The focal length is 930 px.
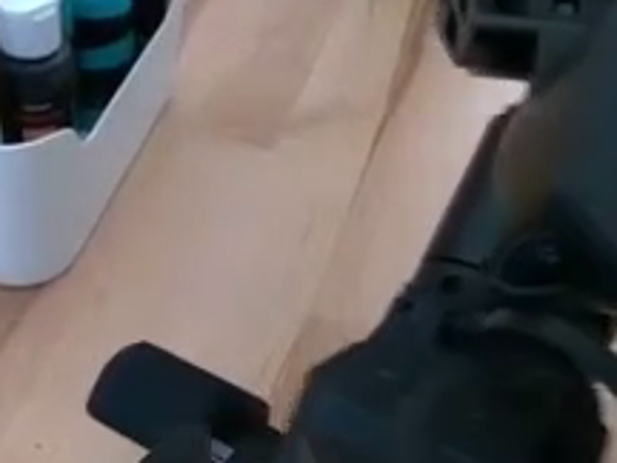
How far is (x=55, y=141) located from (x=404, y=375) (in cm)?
18.7

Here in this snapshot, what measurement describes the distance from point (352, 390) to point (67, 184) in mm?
203

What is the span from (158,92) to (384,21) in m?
0.178

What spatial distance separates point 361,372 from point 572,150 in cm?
6.6

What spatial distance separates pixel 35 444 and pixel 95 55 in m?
0.193

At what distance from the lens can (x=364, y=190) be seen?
470 millimetres

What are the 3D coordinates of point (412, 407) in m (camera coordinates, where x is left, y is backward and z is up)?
(-0.022, -0.204, -0.039)

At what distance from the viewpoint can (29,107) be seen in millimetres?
387

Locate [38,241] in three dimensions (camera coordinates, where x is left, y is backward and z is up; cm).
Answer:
(11.2, -37.4, -0.4)

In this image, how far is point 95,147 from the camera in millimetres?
388

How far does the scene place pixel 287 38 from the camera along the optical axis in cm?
56.9

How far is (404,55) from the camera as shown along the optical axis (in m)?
0.567

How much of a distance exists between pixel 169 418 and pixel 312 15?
384 mm

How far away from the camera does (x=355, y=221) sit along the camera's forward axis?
45.1 cm

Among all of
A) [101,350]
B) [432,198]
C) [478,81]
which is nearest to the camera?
[101,350]

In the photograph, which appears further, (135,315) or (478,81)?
(478,81)

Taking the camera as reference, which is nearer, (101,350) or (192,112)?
(101,350)

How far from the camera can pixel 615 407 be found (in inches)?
15.09

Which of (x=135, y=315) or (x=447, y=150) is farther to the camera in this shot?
(x=447, y=150)

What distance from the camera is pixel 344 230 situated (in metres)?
0.446

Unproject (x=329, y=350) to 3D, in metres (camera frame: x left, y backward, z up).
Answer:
(-0.008, -0.388, -0.050)

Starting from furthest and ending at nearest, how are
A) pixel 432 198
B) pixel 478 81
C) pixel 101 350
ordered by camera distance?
1. pixel 478 81
2. pixel 432 198
3. pixel 101 350

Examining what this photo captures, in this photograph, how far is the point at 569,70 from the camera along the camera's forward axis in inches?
7.82
